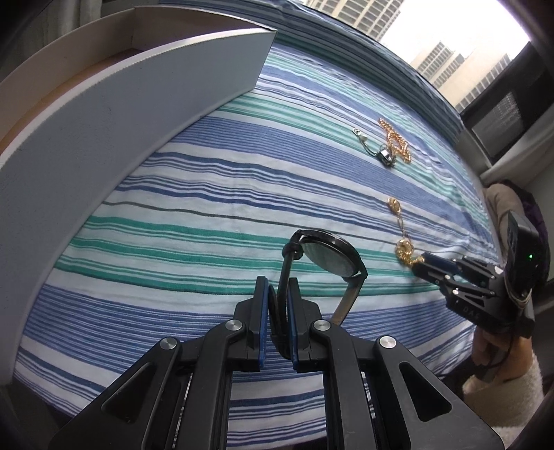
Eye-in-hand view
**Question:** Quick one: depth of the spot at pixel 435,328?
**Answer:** Approximately 21 centimeters.

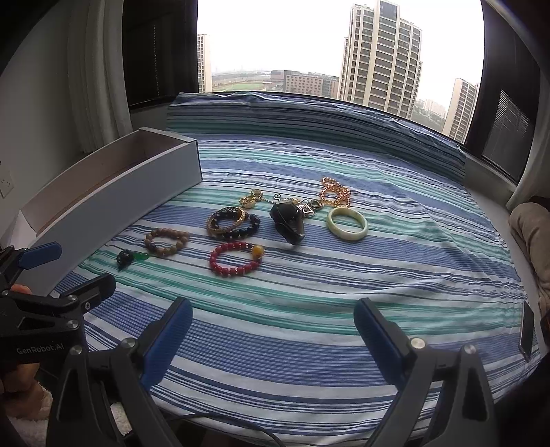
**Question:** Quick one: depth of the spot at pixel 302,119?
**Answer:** Approximately 62 centimeters.

